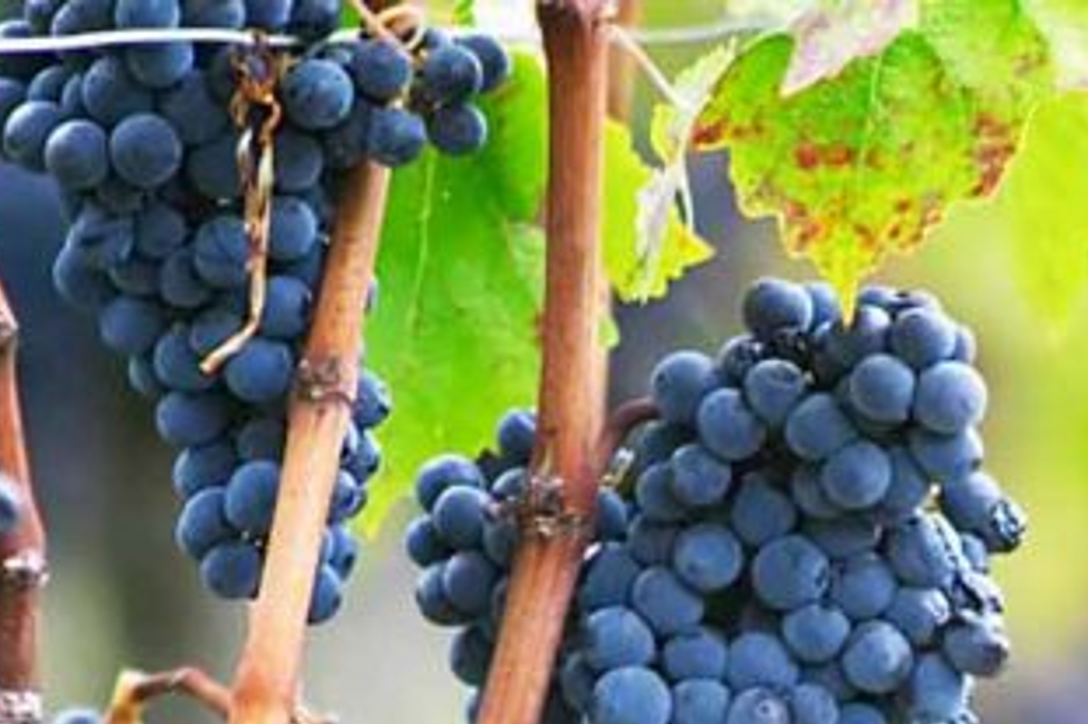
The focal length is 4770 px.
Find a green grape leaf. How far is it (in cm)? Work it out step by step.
Pixel: (463, 285)
Opposite edges: (372, 533), (523, 57)
Size in pixels = √((523 − 372)² + (533 − 57)²) = 499 px
Real size ≈ 9.3 cm
Distance from the camera = focal length × real size / size in pixels = 4770 × 9.3 / 499 = 88.9 cm
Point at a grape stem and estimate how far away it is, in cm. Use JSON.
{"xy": [288, 571], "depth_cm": 80.4}
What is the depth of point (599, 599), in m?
0.808
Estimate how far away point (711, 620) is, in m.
0.809
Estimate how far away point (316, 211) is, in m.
0.818
